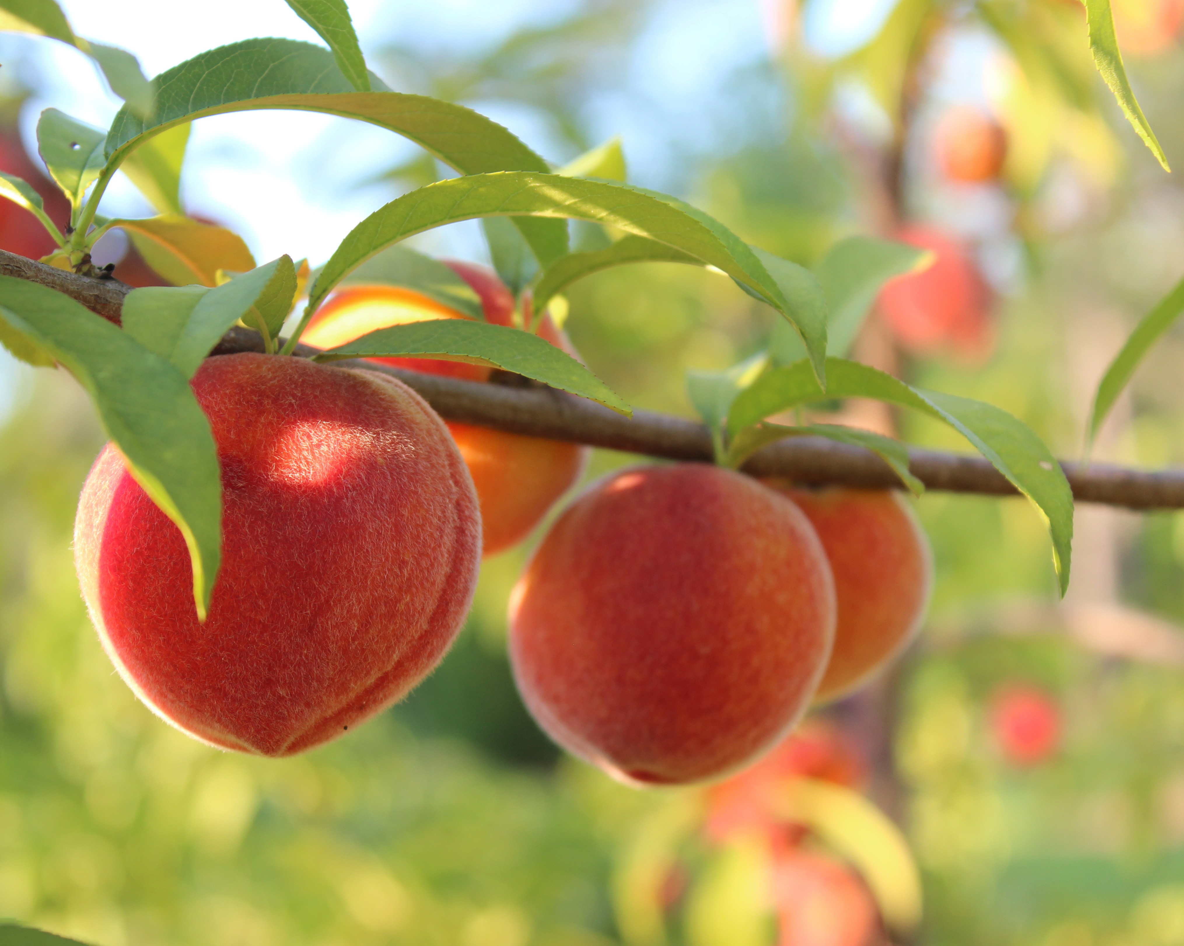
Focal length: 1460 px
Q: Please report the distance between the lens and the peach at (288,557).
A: 0.243 m
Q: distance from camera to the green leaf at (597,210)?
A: 0.246 m
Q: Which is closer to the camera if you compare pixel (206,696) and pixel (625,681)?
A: pixel (206,696)
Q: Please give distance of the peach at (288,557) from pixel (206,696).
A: 0.031 m
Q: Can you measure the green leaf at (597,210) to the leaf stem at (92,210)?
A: 0.093 m
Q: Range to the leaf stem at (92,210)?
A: 0.263 m
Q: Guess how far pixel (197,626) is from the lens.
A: 0.245 m
